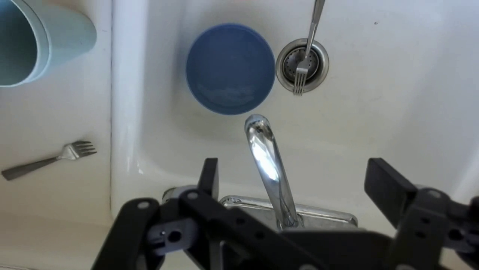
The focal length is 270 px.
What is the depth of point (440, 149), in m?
0.62
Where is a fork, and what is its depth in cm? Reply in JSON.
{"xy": [79, 149], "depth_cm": 44.4}
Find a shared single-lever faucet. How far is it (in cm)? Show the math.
Pixel: (263, 146)
Opposite edges: (260, 175), (283, 167)
Span in the image = sqrt((283 - 260)^2 + (175 - 167)^2) = 24 px
Actual span ≈ 2.8 cm
Depth = focal length * actual span / span in the image = 270 * 2.8 / 24 = 31.5 cm
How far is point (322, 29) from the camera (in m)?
0.56
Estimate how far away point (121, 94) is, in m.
0.41
